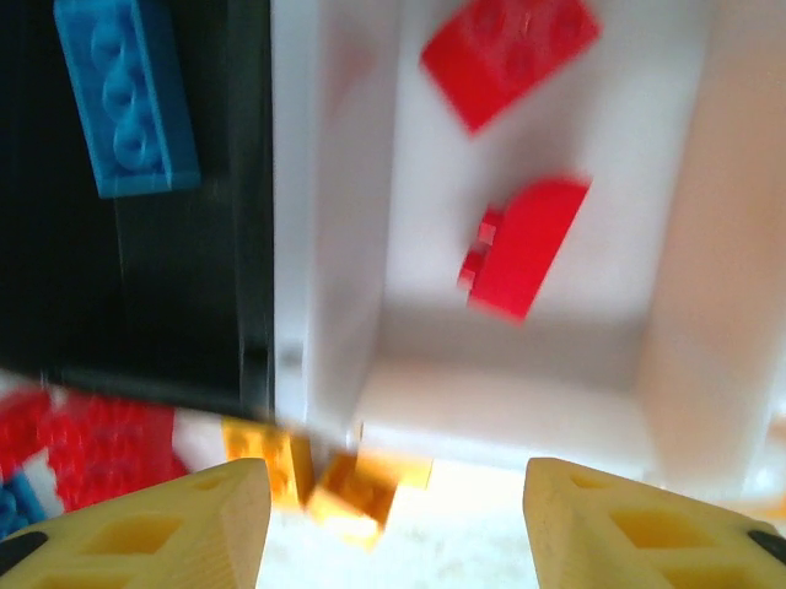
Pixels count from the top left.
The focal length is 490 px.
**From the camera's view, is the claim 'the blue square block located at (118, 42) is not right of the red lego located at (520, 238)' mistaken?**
no

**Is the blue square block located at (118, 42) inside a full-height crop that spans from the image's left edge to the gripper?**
yes

